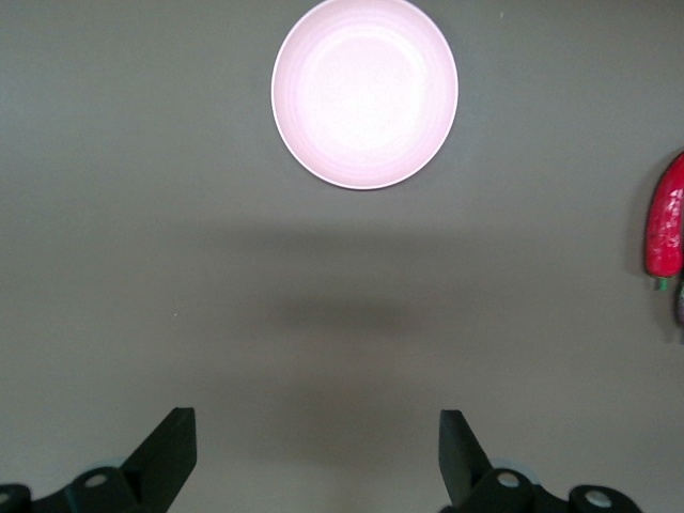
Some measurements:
- the spot at pixel [554, 471] vs the pink plate near [364, 92] depth delta: 9.5 centimeters.
- range the chili near [664, 224] to the pink plate near [364, 92]: 36.7 centimeters.
- camera range to the chili near [664, 224]: 46.1 centimeters.
- range to the spot at pixel [596, 188]: 47.3 centimeters.
- camera range to the spot at pixel [253, 88]: 46.3 centimeters.
- dist the spot at pixel [377, 324] to the spot at pixel [249, 314]: 16.2 centimeters.
- estimated depth of the spot at pixel [377, 324]: 51.7 centimeters.
- the spot at pixel [461, 138] distance from the spot at pixel [554, 471]: 45.5 centimeters.
